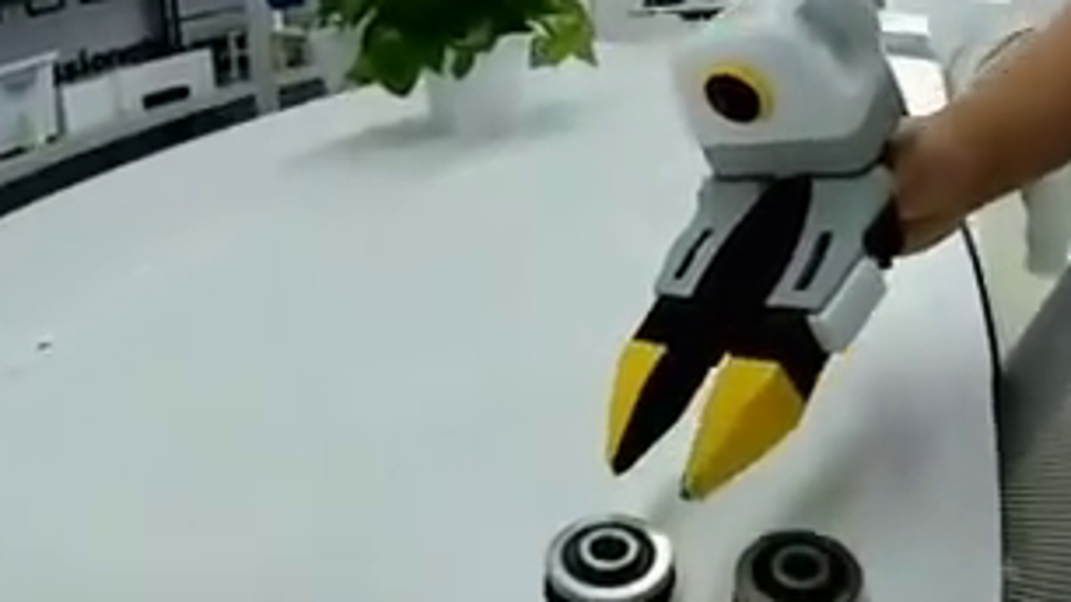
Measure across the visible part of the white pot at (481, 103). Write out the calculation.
True span ≈ 13.9 cm
Opposite edges: (432, 122), (529, 71)
Span in pixels = √((529 − 432)² + (122 − 71)²) = 110 px
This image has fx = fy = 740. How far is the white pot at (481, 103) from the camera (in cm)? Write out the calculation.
Distance = focal length × true span / span in pixels = 740 × 13.9 / 110 = 93.5 cm
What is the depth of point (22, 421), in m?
0.337
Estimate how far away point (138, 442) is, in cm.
32.5
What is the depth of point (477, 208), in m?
0.634
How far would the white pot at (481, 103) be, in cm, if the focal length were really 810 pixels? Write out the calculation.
Distance = focal length × true span / span in pixels = 810 × 13.9 / 110 = 102.4 cm
